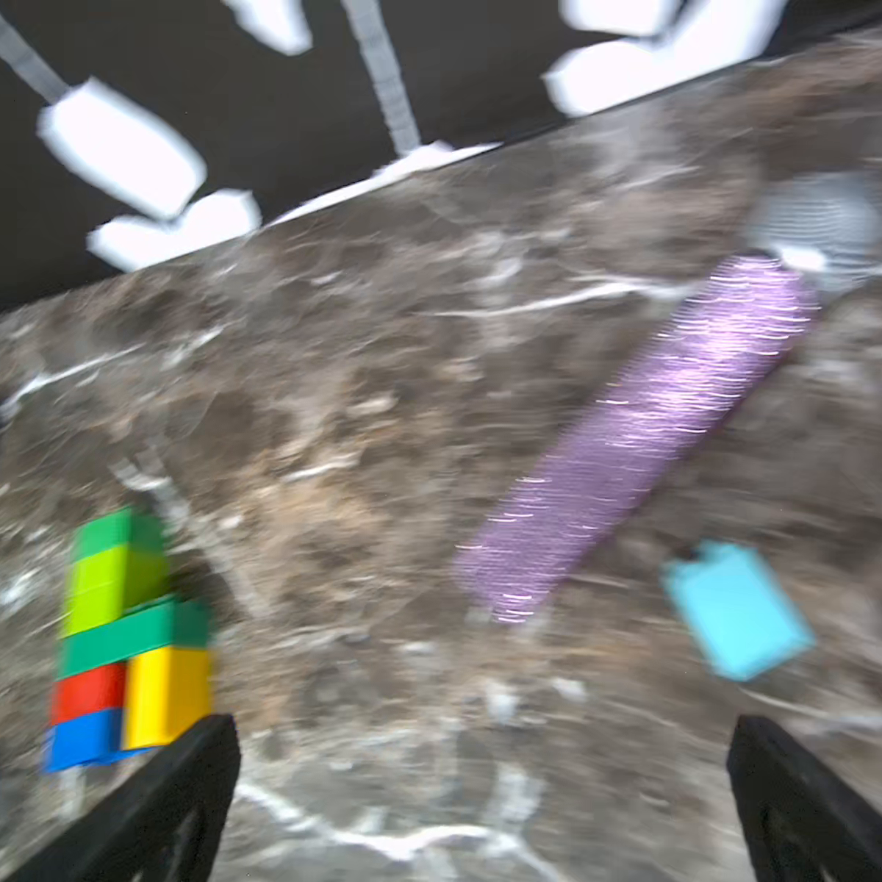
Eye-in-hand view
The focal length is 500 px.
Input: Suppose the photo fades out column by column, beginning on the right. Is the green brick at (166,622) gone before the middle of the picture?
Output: No.
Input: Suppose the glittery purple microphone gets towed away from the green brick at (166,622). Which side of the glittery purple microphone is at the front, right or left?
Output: Right.
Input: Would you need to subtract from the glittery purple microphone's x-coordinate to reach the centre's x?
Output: Yes.
